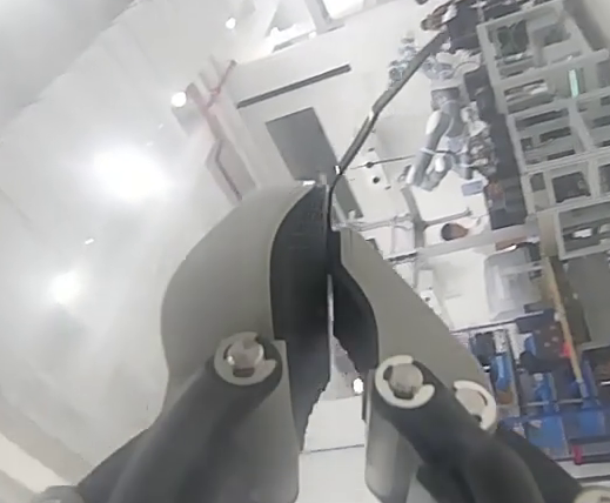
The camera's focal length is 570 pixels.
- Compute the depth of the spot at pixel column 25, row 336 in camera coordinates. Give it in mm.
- Roughly 5104 mm from the viewpoint.
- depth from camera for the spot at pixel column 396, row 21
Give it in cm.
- I'd estimate 806.1 cm.
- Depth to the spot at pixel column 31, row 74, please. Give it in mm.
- Somewhere near 5825 mm.
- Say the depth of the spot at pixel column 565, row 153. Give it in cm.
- Somewhere near 373.1 cm.
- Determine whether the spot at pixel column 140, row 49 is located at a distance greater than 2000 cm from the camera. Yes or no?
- No.
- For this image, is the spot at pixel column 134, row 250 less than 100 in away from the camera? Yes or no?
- No.
